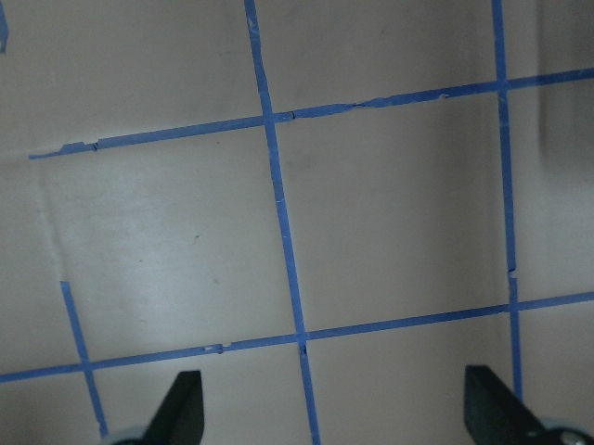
pixel (471,342) distance from lens:
490 mm.
Euclidean pixel (138,231)–pixel (10,133):
162 mm.
pixel (138,231) z-depth:
460 mm.
